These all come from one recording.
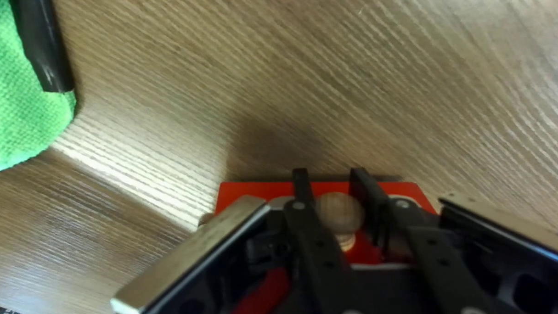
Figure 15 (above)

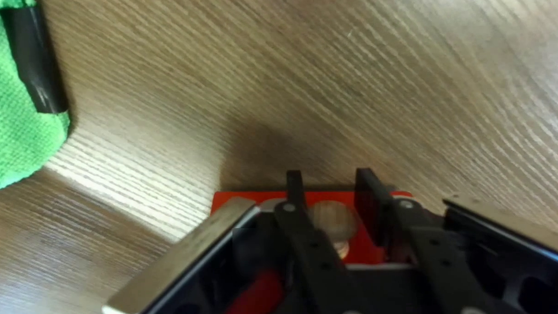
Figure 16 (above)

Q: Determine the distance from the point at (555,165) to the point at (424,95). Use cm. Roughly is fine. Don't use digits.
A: ten centimetres
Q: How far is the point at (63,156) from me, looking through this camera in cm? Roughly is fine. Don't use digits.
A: nineteen centimetres
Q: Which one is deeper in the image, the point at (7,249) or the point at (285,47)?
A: the point at (7,249)
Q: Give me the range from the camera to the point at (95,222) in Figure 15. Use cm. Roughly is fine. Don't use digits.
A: twenty-three centimetres
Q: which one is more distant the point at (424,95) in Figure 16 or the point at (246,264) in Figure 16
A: the point at (424,95) in Figure 16
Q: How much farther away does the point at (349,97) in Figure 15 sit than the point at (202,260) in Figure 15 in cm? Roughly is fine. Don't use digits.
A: nine centimetres
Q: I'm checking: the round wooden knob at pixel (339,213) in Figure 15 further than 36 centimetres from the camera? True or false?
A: false
